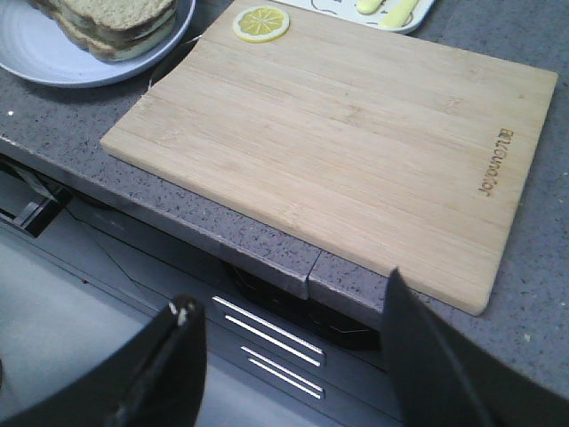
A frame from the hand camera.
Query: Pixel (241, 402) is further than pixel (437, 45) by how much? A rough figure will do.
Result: 25 inches
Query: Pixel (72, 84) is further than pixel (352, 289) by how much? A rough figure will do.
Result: 5 inches
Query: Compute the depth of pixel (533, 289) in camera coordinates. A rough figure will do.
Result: 12 inches
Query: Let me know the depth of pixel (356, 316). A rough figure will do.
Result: 13 inches
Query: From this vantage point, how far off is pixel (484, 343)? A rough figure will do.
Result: 11 inches
